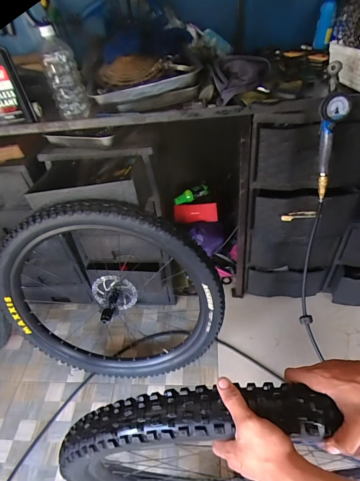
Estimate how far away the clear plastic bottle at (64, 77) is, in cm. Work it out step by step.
Endpoints: (46, 24), (77, 118)
Actual span: about 25.3 cm
Apparent span = sqrt((77 - 46)^2 + (118 - 24)^2) = 99 px
Focal length: about 300 px
Depth = focal length * actual span / apparent span = 300 * 25.3 / 99 = 76.7 cm
